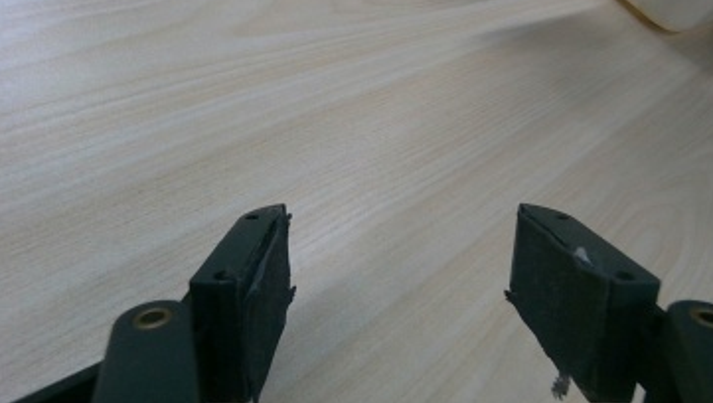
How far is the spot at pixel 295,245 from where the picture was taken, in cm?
About 14.1 cm.
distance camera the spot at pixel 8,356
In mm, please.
About 104 mm.
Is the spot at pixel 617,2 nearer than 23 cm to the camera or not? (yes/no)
No.
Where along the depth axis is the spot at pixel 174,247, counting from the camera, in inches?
About 5.1 in.
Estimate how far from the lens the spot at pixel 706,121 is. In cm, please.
About 26.8 cm.
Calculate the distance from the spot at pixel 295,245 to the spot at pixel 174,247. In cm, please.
About 3.6 cm.
